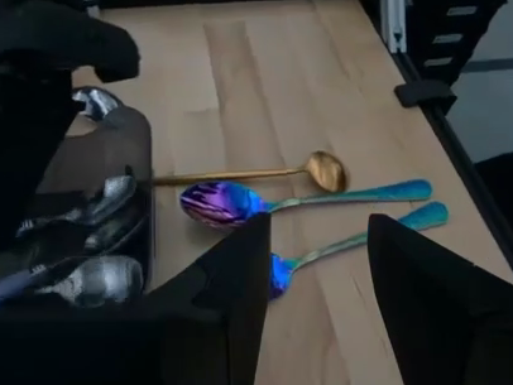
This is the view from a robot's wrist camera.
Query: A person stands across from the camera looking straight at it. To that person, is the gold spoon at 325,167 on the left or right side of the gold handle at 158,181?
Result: Left
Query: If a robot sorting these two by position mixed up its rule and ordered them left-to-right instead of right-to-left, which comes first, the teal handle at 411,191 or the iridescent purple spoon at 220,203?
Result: The iridescent purple spoon
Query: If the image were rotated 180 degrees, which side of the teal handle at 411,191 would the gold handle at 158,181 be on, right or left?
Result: Right
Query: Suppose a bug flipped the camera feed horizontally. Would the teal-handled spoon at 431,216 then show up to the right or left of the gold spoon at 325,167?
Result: Left
